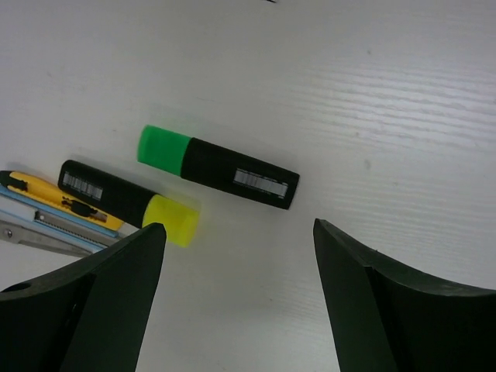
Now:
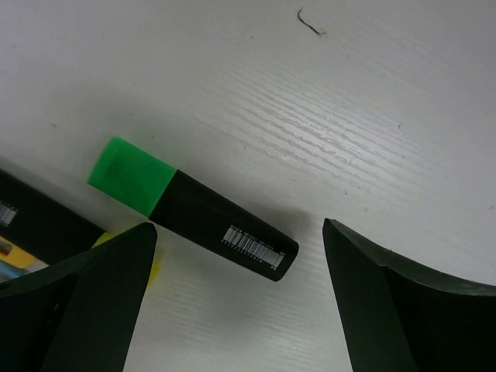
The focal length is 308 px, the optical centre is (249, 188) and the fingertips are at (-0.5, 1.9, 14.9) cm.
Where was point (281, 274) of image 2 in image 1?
[288, 202]
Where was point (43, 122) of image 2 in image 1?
[107, 130]
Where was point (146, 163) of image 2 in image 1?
[169, 138]
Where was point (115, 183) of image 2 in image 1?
[153, 157]
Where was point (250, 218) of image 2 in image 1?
[253, 161]
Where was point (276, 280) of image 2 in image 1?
[286, 208]
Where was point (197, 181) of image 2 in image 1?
[208, 142]
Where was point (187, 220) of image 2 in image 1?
[205, 171]
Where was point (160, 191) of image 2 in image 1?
[182, 155]
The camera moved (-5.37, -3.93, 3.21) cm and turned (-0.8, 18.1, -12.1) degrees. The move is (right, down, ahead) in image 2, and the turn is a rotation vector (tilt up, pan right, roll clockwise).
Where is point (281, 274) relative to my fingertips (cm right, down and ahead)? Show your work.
In image 1: (288, 202)
Lens distortion: small
Corrected for the turn = (288, 202) rotated by (0.8, -18.1, 12.1) degrees = (187, 195)
Disparity in x = 187 − 281 = -94 px
Pixels from centre = 187 − 249 = -62 px
Depth = (focal length × move right − pixels from centre × move ahead) / disparity = (308 × (-5.37) − (-62) × 3.21) / (-94) = (-1653.96 − (-199.02)) / (-94) = -1454.94 / (-94) = 15.5 cm
Right of the camera = (x − centre x) × depth / focal length = (281 − 249) × 15.5 / 308 = 1.6 cm
Down from the camera = (y − centre y) × depth / focal length = (274 − 188) × 15.5 / 308 = 4.3 cm
From the fingertips = (right, down, depth) − fingertips = (1.6, 4.3, 15.5) − (-0.5, 1.9, 14.9) = (2.1, 2.4, 0.6) cm
Is that point where the fingertips would close? no
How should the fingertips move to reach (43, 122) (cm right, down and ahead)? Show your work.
In image 1: (107, 130)
Lens distortion: small
Corrected for the turn = (107, 130) rotated by (0.8, -18.1, 12.1) degrees = (-15, 65)
Disparity in x = -15 − 43 = -58 px
Pixels from centre = -15 − 249 = -264 px
Depth = (focal length × move right − pixels from centre × move ahead) / disparity = (308 × (-5.37) − (-264) × 3.21) / (-58) = (-1653.96 − (-847.44)) / (-58) = -806.52 / (-58) = 13.9 cm
Right of the camera ≈ -9.5 cm
Down from the camera ≈ -3.0 cm
From the fingertips = (right, down, depth) − fingertips = (-9.5, -3.0, 13.9) − (-0.5, 1.9, 14.9) = (-9.0, -4.9, -1.0) cm
Is that point where the fingertips would close? no
